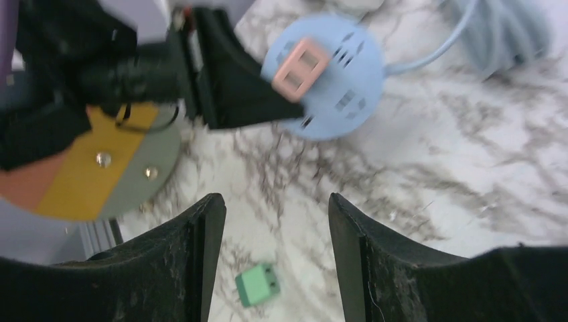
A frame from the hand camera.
Tearing strips off a print of this image starting at its bottom, which of the green cube plug near (257, 283) or the round blue socket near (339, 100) is torn away first? the green cube plug
If you ran a tape measure from the lens to each object, which of the green cube plug near (257, 283) or the pink plug near (302, 67) would give the smaller reading? the pink plug
If rows were numbered upward starting from the bottom edge, which of the green cube plug near (257, 283) or the round blue socket would be in a lower-numbered row? the green cube plug
